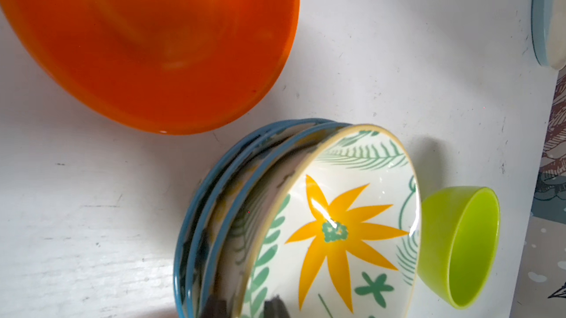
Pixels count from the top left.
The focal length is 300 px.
left/right shift for the lime green bowl at (448, 235) (centimeters) = 17.3 to the right
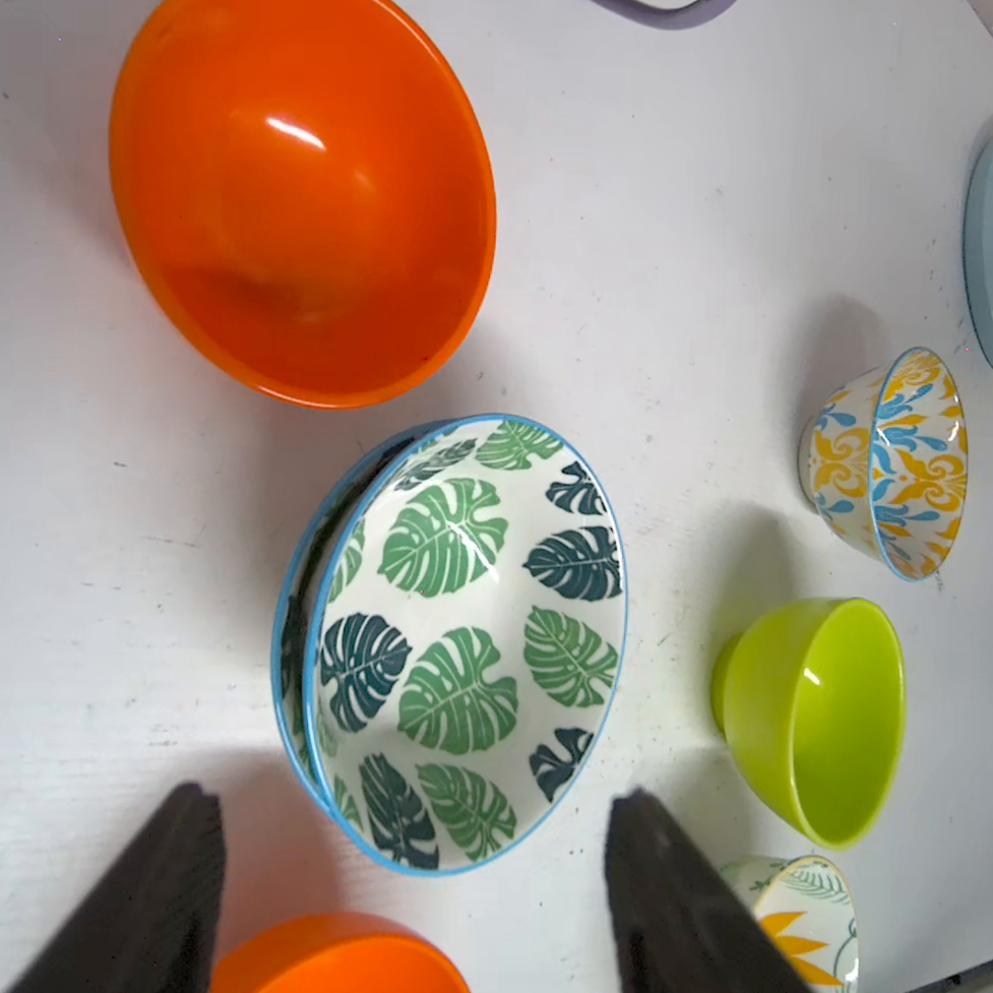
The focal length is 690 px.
left/right shift for the lime green bowl at (815, 772) (centimeters) = 20.9 to the right
